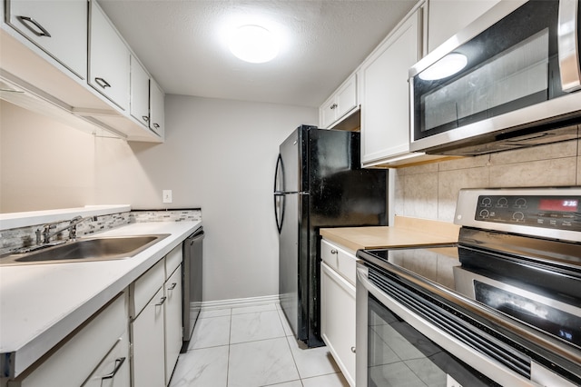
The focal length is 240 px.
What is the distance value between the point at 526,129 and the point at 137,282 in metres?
1.48

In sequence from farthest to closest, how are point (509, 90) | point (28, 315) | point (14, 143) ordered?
point (14, 143)
point (509, 90)
point (28, 315)

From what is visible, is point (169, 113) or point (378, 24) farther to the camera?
point (169, 113)

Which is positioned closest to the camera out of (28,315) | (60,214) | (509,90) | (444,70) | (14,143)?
(28,315)

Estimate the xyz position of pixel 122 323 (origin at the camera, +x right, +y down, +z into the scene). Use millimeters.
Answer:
(-583, 451, 814)

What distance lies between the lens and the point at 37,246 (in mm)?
1146

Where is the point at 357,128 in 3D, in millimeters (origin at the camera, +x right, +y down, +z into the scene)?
(663, -645, 2340)

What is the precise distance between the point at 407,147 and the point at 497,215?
0.50 meters

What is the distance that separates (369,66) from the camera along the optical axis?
63.9 inches

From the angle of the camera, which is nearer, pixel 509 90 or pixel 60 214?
pixel 509 90

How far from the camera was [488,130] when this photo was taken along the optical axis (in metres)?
0.76

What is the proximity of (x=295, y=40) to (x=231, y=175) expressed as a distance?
1.38 m

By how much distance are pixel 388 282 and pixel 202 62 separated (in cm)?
186

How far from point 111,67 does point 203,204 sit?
1334 mm

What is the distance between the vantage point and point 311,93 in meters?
2.26

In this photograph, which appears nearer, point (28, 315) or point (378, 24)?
point (28, 315)

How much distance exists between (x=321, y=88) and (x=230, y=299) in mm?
2260

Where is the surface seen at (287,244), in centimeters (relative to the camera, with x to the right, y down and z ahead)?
(-3, 45, 207)

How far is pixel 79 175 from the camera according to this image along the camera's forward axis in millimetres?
2090

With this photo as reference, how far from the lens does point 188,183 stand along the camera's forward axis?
234 cm

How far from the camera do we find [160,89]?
216 cm

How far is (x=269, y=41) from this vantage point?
4.69 ft

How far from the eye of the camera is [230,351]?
69.4 inches
